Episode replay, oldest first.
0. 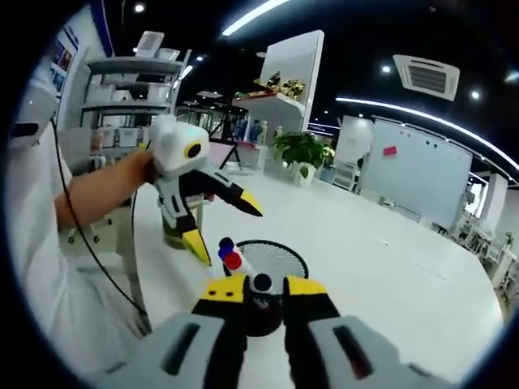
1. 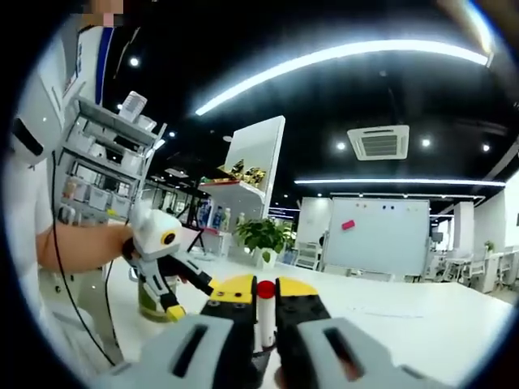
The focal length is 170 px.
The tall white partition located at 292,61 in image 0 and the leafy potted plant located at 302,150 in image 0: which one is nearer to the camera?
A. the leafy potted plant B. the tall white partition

A

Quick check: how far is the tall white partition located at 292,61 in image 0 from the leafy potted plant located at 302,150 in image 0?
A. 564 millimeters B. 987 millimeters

B

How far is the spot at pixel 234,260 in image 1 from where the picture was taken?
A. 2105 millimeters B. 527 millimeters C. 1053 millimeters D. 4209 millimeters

C

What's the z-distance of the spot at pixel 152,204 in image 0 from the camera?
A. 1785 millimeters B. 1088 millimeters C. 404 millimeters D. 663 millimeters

C

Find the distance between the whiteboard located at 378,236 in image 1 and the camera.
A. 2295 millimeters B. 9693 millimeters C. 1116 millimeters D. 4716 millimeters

C

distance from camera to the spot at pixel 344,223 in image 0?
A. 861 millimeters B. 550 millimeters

B

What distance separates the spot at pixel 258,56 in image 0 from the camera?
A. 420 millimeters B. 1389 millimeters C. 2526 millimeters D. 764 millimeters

C

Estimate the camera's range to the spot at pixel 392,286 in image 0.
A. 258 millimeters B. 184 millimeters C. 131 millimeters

A

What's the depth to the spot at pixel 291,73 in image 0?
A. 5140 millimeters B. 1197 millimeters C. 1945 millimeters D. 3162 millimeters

B

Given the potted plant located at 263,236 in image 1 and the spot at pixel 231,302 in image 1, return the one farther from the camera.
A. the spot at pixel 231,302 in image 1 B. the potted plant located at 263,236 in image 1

B

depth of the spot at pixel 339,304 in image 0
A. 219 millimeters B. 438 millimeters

A

